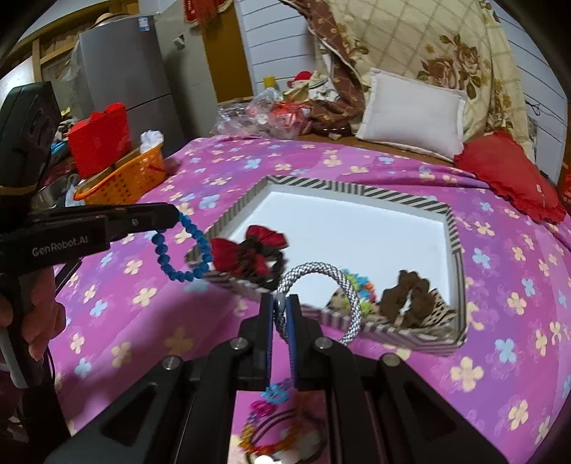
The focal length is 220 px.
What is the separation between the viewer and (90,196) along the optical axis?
41.6 centimetres

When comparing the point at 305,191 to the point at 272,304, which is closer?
the point at 272,304

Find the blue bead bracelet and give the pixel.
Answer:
[180, 250]

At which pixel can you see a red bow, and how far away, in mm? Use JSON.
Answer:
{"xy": [257, 246], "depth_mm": 266}

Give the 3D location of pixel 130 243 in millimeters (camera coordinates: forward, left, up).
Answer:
(383, 302, 0)

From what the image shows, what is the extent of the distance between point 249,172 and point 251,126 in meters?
0.50

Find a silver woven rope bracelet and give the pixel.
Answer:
[321, 271]

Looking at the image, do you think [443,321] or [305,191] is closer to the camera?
[443,321]

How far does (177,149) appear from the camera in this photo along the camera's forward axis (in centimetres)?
130.0

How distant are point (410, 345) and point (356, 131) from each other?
78.3cm

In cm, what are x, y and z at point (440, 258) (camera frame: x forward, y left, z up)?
(23.2, -22.1, -2.0)

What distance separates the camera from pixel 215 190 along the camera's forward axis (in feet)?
1.56

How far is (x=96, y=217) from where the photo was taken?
8.4 centimetres

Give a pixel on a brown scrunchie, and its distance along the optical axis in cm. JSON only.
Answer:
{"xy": [407, 292], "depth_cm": 18.5}

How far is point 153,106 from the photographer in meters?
1.02

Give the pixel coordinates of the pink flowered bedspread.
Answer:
[500, 321]

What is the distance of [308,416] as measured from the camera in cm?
14.3

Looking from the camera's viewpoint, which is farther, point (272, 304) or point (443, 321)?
point (443, 321)

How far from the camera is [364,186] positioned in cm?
31.8

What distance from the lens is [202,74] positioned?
46.04 inches

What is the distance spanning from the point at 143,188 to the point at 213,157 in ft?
0.81

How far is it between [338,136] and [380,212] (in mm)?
555

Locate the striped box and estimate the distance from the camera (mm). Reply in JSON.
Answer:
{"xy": [357, 190], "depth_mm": 329}
